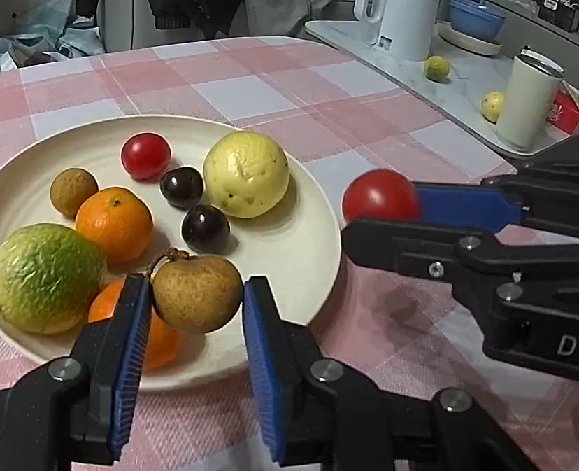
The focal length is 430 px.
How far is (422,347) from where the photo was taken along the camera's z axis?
0.690 feet

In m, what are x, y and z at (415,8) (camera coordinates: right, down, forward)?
(0.267, -0.424, 0.732)

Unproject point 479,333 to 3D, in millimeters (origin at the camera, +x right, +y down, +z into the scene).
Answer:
(109, 57, 222)

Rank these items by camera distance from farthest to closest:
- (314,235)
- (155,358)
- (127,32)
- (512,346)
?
(127,32), (314,235), (155,358), (512,346)

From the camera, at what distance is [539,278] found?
10.8cm

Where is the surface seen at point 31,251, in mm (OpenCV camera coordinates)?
(-98, 9, 144)

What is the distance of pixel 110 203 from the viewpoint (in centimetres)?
19.2

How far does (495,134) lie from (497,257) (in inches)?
22.96

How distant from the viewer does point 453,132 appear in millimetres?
394

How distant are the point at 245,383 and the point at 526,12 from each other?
4.492 feet

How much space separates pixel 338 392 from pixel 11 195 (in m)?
0.218

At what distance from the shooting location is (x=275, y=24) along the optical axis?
3.472ft

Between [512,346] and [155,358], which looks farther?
[155,358]

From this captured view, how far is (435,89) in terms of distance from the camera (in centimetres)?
70.5

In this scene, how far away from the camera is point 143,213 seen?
20.0cm

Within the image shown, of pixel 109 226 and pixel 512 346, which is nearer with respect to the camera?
pixel 512 346

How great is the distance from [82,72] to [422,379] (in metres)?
0.393

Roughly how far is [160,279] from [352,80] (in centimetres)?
38.5

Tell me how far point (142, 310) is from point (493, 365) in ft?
0.619

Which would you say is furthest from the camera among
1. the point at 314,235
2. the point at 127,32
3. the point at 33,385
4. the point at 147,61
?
the point at 127,32

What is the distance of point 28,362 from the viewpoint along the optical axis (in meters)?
0.160

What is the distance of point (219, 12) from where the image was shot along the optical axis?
945 mm

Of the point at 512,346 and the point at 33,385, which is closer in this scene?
the point at 33,385
